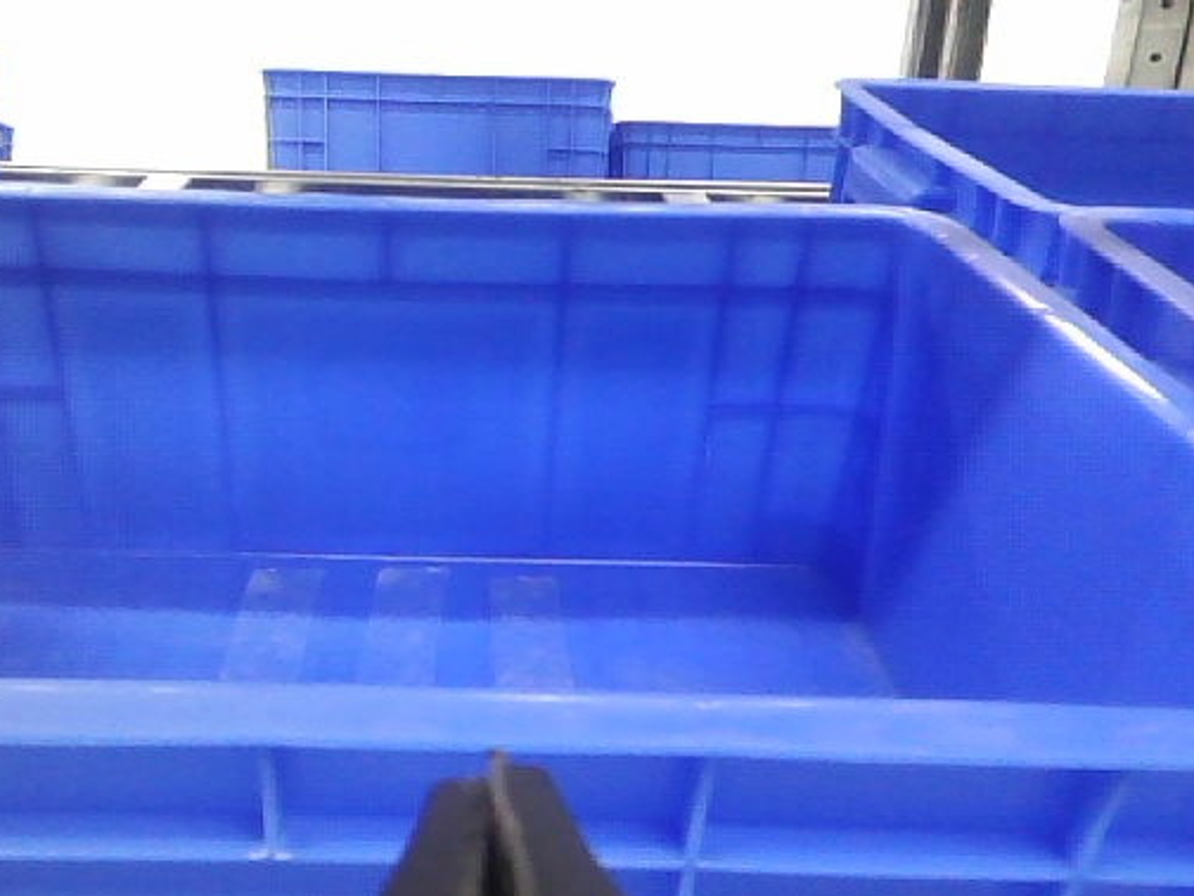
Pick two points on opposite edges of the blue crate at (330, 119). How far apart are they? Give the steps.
Real span ≈ 35.7 cm
Edge pixels: (269, 119), (608, 129)
Span in pixels = sqrt((608 - 269)^2 + (129 - 119)^2) = 339 px
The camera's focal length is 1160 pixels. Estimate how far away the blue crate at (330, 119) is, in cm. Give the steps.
Depth = focal length * real span / span in pixels = 1160 * 35.7 / 339 = 122.2 cm
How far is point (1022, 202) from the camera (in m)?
0.458
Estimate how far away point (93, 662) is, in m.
0.436
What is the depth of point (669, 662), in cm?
44.3
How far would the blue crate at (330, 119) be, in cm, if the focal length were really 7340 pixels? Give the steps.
Depth = focal length * real span / span in pixels = 7340 * 35.7 / 339 = 773.0 cm
